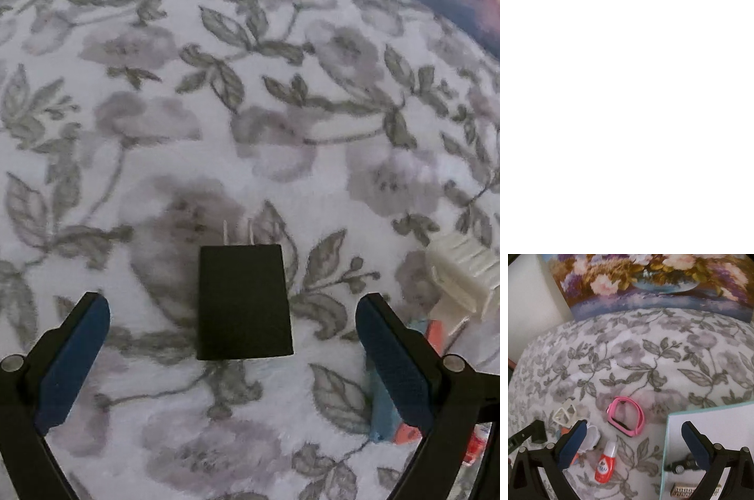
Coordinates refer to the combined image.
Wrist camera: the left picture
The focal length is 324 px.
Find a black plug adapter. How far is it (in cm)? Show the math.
Location: (245, 302)
Opposite edges: (197, 303), (288, 301)
Apparent size = √((288 - 197)² + (303 - 301)²) = 91 px
Physical size ≈ 4.0 cm
Distance from the camera = focal length · physical size / apparent size = 324 · 4.0 / 91 = 14.2 cm
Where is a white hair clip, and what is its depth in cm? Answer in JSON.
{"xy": [469, 275], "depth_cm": 12.9}
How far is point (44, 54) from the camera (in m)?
0.20
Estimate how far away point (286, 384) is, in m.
0.15
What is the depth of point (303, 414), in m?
0.14
